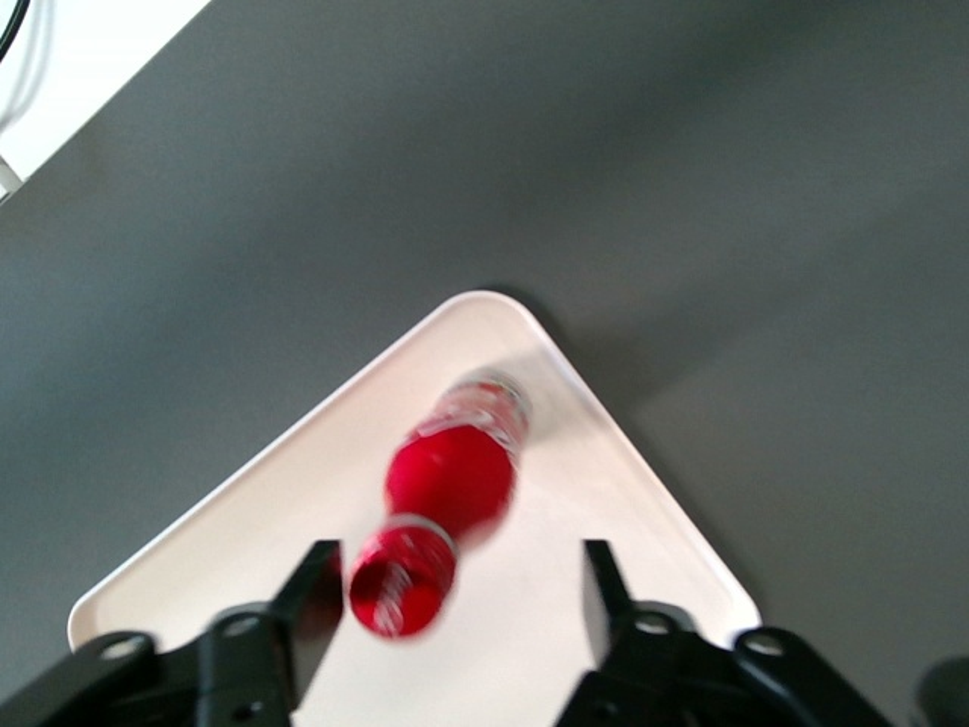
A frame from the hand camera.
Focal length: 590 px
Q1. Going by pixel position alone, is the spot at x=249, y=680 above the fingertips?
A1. No.

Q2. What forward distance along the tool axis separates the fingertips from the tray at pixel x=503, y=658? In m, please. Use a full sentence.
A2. The forward offset of the tray at pixel x=503, y=658 from the gripper's fingertips along the gripper's pointing direction is 0.180 m.

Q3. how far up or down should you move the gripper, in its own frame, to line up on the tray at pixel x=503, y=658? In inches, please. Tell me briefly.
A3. The gripper should go 5.9 in down.

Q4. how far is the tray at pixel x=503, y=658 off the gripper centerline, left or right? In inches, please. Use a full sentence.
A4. The left/right displacement of the tray at pixel x=503, y=658 relative to the tool tip is 0.6 in right.

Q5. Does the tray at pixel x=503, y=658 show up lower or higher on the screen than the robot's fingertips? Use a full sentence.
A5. The tray at pixel x=503, y=658 is lower in the shot.

